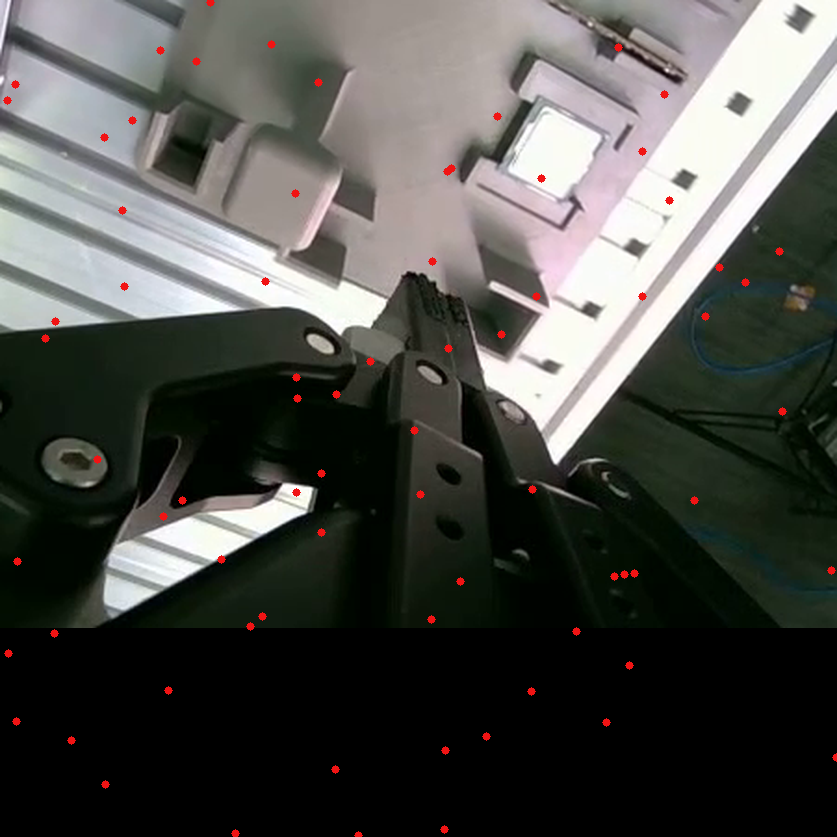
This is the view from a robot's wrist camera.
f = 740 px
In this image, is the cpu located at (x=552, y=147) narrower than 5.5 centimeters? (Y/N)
Y
